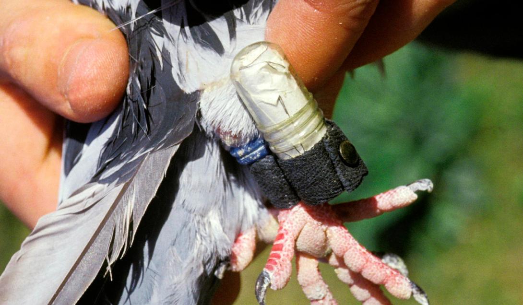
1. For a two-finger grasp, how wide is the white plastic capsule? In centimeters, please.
Approximately 1.3cm
